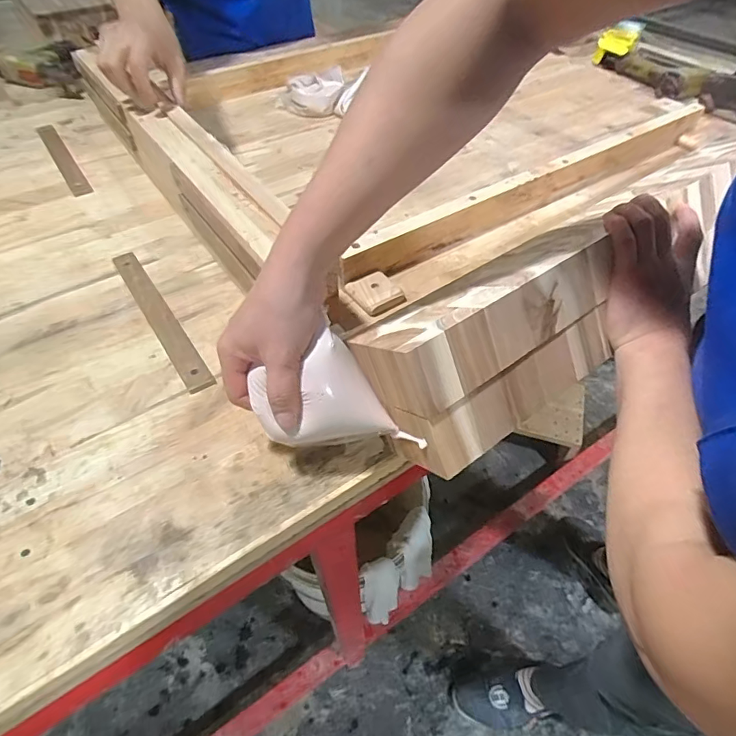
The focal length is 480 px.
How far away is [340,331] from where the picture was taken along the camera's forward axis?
0.520m

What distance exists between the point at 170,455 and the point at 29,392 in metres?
0.165

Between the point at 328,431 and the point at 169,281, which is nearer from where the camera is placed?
the point at 328,431

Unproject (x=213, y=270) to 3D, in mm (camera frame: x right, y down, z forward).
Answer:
(-186, -117, 581)

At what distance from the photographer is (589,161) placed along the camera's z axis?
68.7cm

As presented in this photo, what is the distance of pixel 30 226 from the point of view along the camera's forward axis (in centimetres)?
62.5

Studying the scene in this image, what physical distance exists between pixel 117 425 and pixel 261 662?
817 mm

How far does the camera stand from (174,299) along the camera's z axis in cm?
54.6

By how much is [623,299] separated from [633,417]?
0.364 feet

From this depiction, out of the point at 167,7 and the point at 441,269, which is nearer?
the point at 441,269

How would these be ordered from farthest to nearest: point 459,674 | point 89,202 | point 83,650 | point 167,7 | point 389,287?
point 459,674 → point 167,7 → point 89,202 → point 389,287 → point 83,650

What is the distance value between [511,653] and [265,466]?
905mm

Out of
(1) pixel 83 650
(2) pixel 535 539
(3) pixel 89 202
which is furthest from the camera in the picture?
(2) pixel 535 539

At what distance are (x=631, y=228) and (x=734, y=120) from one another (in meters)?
0.705

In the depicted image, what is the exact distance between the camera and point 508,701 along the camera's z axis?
0.941m

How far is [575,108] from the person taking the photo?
873 mm

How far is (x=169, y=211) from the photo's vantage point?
0.662 meters

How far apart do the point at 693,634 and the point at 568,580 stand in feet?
3.510

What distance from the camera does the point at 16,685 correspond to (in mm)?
308

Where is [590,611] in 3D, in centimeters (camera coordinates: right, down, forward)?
(50.0, 54.6, 108.9)

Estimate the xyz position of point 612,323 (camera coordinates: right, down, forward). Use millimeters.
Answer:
(206, -38, 408)

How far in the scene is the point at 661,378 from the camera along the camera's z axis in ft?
1.181

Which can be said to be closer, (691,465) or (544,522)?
(691,465)
